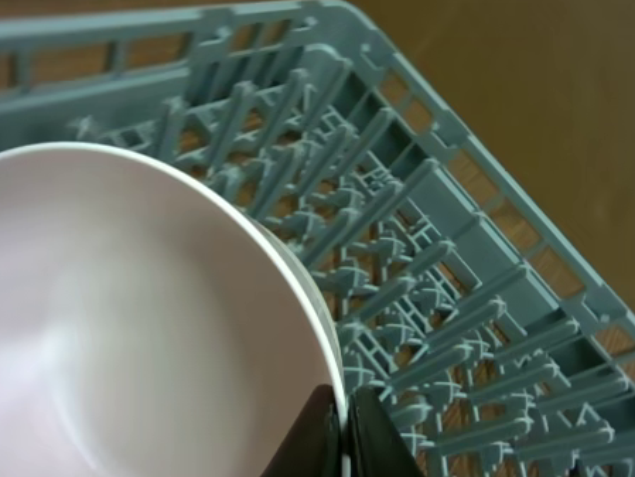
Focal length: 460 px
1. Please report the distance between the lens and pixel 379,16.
0.544 meters
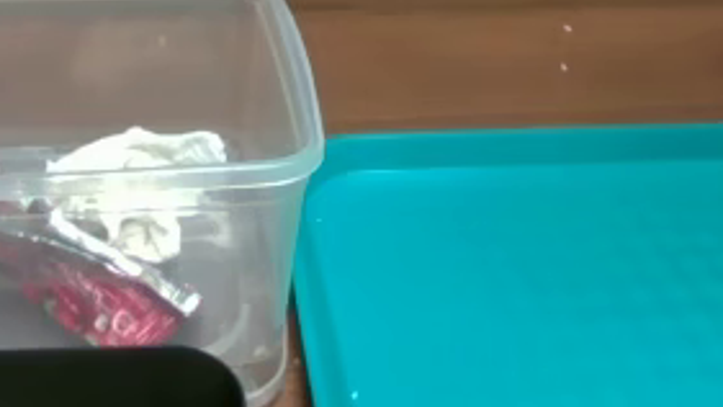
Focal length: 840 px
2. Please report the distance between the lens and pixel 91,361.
0.266 meters
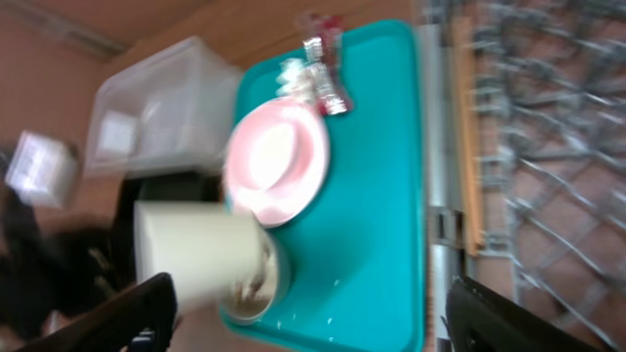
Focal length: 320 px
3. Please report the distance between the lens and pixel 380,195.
0.375 meters
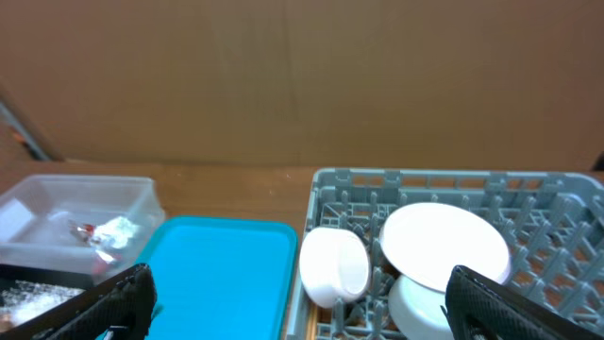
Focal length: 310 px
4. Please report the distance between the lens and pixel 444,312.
0.373 meters
